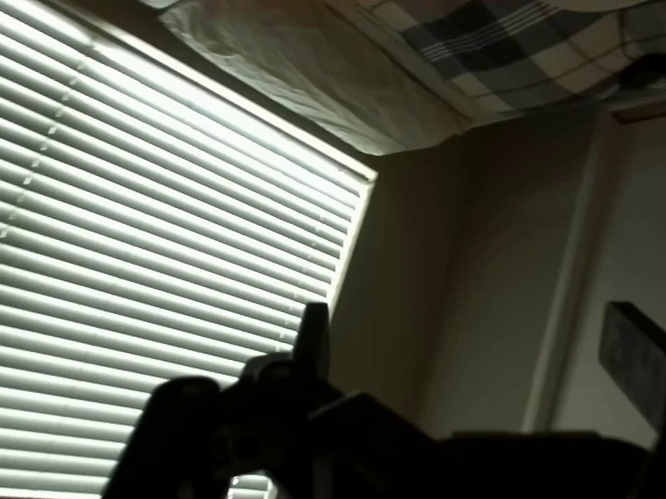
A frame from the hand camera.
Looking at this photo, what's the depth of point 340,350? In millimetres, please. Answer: 1511 millimetres
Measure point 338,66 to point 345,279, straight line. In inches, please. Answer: 25.3 inches
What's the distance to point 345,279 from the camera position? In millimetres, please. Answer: 1497 millimetres
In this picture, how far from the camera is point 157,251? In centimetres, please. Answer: 125.1 centimetres
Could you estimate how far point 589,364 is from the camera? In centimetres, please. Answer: 119.8 centimetres
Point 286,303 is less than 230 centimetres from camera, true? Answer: Yes
